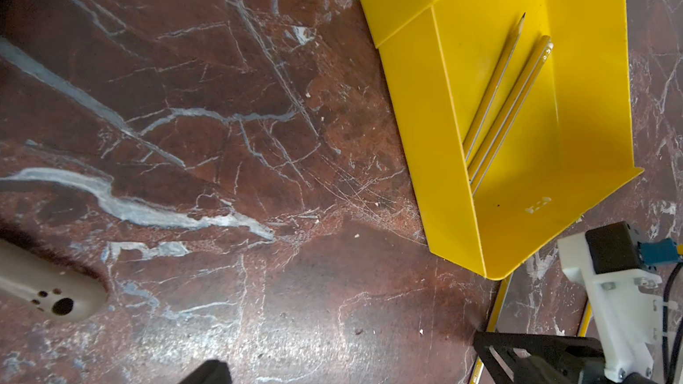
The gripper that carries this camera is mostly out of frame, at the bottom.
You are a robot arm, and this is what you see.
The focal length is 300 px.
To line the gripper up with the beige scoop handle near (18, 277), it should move one hundred forty-nine millimetres to the left and six millimetres up.
